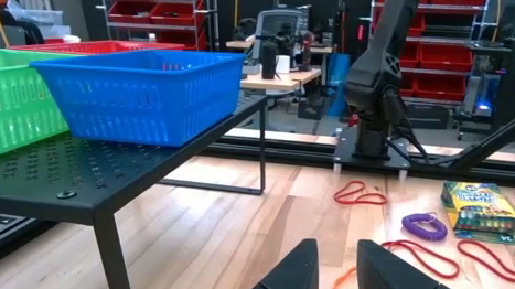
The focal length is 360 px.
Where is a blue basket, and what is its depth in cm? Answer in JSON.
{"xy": [140, 97], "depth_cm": 24.3}
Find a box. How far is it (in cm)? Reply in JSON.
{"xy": [483, 216], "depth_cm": 43.0}
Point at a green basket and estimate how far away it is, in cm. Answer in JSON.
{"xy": [6, 114], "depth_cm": 23.6}
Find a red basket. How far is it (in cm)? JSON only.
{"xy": [441, 56], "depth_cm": 386.7}
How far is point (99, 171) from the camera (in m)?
0.225
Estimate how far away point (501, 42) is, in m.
3.539
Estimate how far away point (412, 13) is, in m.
0.536
